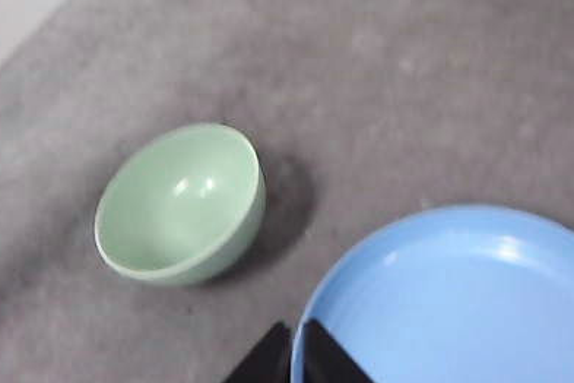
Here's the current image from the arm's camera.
> My hand camera: how far up or down to the blue plate seen at (487, 360) from my aim? Give it in inches.
down by 6.3
> How far does the TCP still need to travel forward to reach the level of the blue plate seen at (487, 360)? Give it in inches. Digits only.
8.4
> Would the gripper have to move left or right to meet the green bowl seen at (181, 203)?
left
> Left of the end effector or right of it, where's the blue plate seen at (487, 360)?
right
